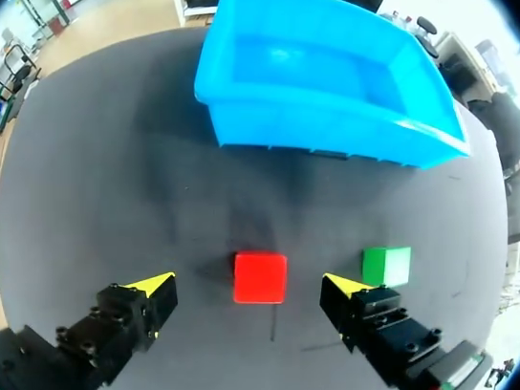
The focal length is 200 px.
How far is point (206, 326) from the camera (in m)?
0.127
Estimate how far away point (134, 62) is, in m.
0.169
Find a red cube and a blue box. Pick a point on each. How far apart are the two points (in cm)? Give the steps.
Red cube: at (260, 277), depth ≈ 10.7 cm
Blue box: at (315, 127), depth ≈ 11.3 cm
Gap in the image plane ≈ 9.5 cm
Depth gap = 11.3 - 10.7 = 0.6 cm
Distance = sqrt(gap in the image plane^2 + depth gap^2) = sqrt(9.5^2 + 0.6^2) = 9.5 cm
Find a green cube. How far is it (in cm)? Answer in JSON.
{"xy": [387, 267], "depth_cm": 11.2}
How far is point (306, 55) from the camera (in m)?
0.166
